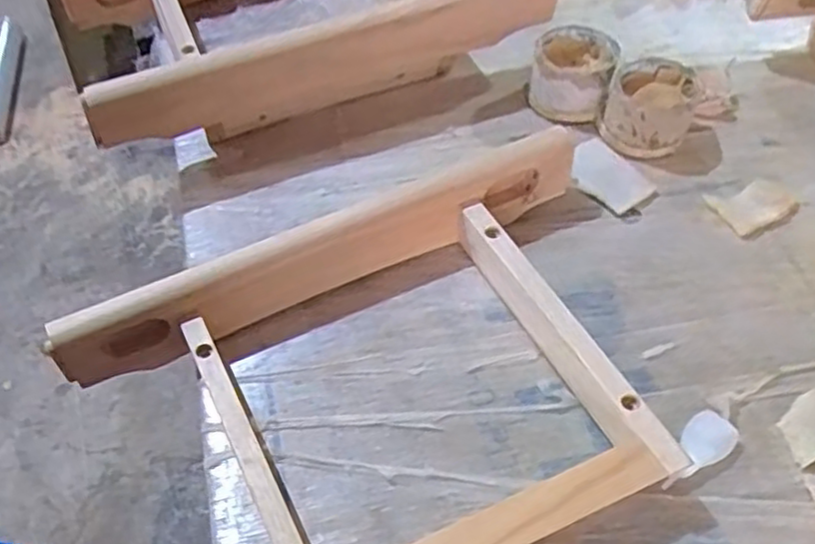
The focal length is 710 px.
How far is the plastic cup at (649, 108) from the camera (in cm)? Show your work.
Edge pixels: (664, 57), (632, 158)
Real size ≈ 10.8 cm
Size in the image = √((664 - 632)² + (158 - 57)²) = 106 px
Distance from the camera = focal length · real size / size in the image = 710 · 10.8 / 106 = 72.3 cm
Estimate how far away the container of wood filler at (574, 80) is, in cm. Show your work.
Edge pixels: (574, 24), (574, 125)
Real size ≈ 10.7 cm
Size in the image = 125 - 24 = 101 px
Distance from the camera = focal length · real size / size in the image = 710 · 10.7 / 101 = 75.2 cm
